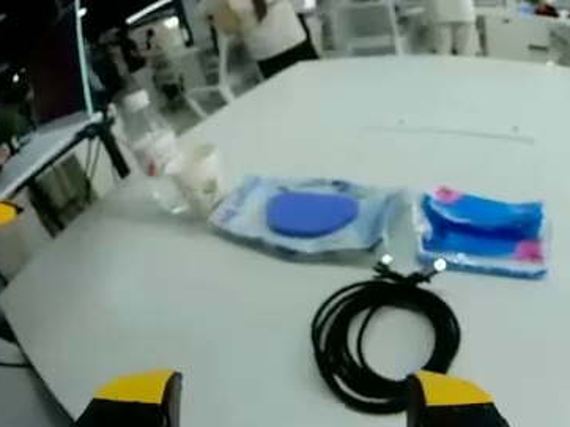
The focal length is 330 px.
Let me know the depth of the paper cup at [194, 170].
A. 63 centimeters B. 38 centimeters
Answer: B
Q: distance between the blue tissue pack at [492, 237] and the paper cup at [194, 170]?
A. 33 centimeters B. 63 centimeters
Answer: A
Is the breadth of the paper cup at [194, 170] smaller than 12 centimeters?
A. No B. Yes
Answer: B
How far from the camera would you say the blue tissue pack at [492, 237] is?
A. 27 centimeters B. 55 centimeters
Answer: A
